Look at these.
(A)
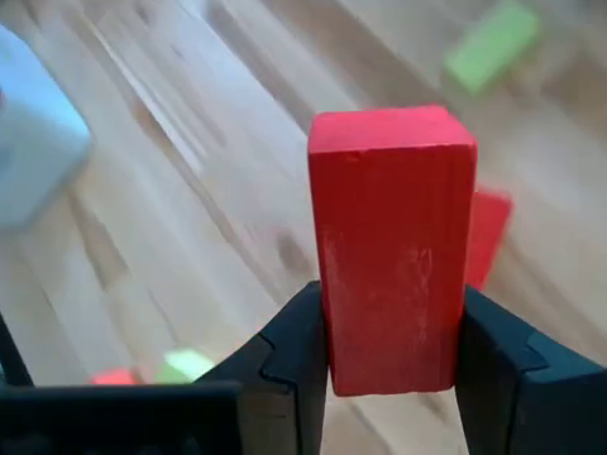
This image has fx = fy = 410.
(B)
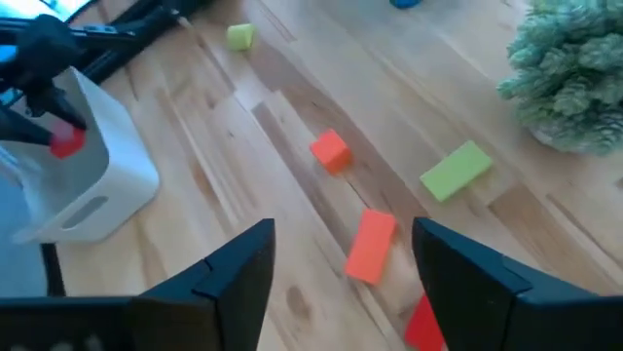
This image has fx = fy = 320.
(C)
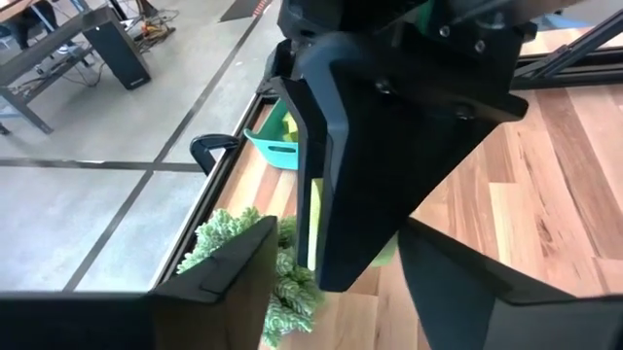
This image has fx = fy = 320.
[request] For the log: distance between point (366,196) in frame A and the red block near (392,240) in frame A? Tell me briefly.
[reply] Somewhere around 1.0 cm.
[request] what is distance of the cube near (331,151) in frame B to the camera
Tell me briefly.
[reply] Close to 31.5 cm.
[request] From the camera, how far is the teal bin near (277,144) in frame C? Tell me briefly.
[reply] 47.1 cm, roughly.
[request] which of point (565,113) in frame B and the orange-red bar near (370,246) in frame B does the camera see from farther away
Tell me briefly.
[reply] Probably the orange-red bar near (370,246) in frame B.
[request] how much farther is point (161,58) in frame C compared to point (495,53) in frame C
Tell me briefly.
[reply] by 333.3 cm
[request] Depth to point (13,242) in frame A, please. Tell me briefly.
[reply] About 40.9 cm.
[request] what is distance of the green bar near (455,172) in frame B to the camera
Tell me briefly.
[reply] 29.0 cm, roughly.
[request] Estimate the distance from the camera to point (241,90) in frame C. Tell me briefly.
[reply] About 253.6 cm.
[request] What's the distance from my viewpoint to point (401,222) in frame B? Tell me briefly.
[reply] About 30.3 cm.
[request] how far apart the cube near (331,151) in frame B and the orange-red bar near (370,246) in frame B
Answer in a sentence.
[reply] My estimate is 9.9 cm.
